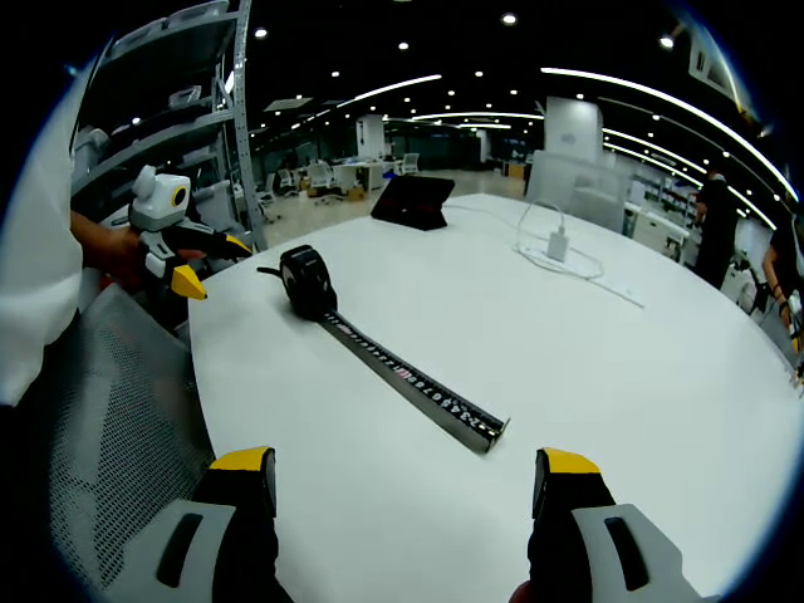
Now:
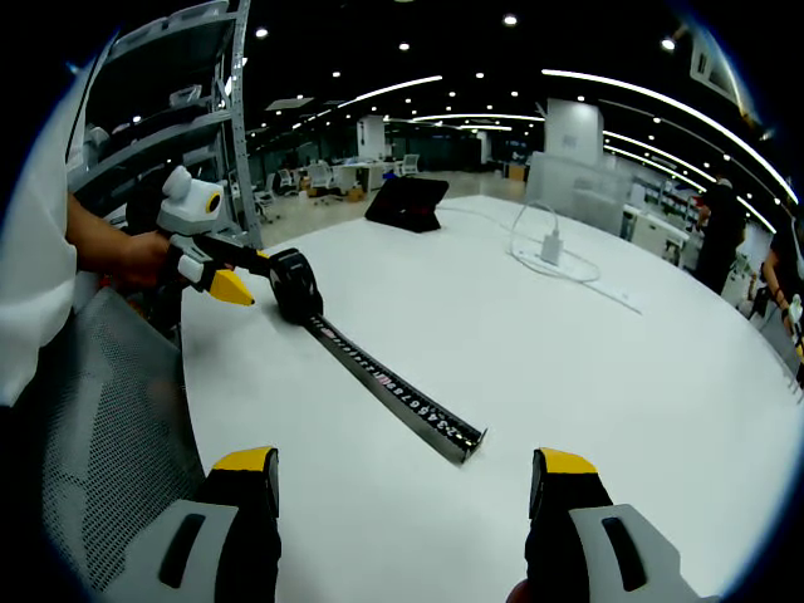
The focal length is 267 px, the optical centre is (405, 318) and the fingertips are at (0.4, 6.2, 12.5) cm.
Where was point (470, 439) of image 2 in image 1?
[493, 429]
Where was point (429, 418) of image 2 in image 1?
[452, 410]
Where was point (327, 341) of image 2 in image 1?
[343, 336]
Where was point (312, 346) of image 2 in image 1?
[327, 341]
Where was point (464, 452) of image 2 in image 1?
[488, 442]
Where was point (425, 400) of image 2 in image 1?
[447, 392]
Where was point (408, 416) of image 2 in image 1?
[431, 408]
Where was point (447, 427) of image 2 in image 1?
[470, 418]
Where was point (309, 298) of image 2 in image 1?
[323, 294]
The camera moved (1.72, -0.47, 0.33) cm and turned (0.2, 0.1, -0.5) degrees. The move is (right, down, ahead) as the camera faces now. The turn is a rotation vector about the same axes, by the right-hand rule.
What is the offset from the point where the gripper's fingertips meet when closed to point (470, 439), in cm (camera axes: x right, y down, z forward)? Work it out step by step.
Match in image 1: (493, 429)
Lens distortion: too large to triangulate
Depth ~ 17.7 cm
Right of the camera ~ 4.8 cm
Down from the camera ~ 8.9 cm
From the fingertips = (right, down, depth) - fingertips = (4.8, 8.9, 17.7) - (0.4, 6.2, 12.5) = (4.4, 2.7, 5.2) cm
Would closing now pinch that exact spot? no
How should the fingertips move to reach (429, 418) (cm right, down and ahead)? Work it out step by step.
Match in image 1: (452, 410)
Lens distortion: too large to triangulate
Depth ~ 19.5 cm
Right of the camera ~ 1.8 cm
Down from the camera ~ 7.7 cm
From the fingertips = (right, down, depth) - fingertips = (1.8, 7.7, 19.5) - (0.4, 6.2, 12.5) = (1.4, 1.5, 7.0) cm
Would closing now pinch that exact spot? no
